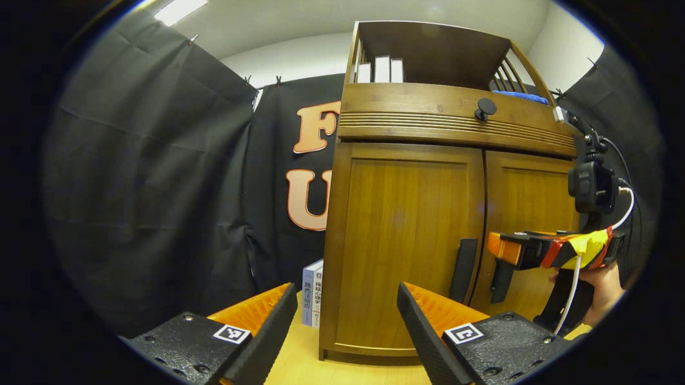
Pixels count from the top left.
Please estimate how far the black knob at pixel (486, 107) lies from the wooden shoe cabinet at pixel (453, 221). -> 24.5 cm
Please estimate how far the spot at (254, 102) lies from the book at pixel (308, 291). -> 127.0 cm
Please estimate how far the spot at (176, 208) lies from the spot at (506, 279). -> 108.4 cm
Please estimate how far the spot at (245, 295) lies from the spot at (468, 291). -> 105.7 cm
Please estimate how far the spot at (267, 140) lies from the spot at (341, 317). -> 105.5 cm
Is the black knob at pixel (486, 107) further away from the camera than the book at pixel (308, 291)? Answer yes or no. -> no
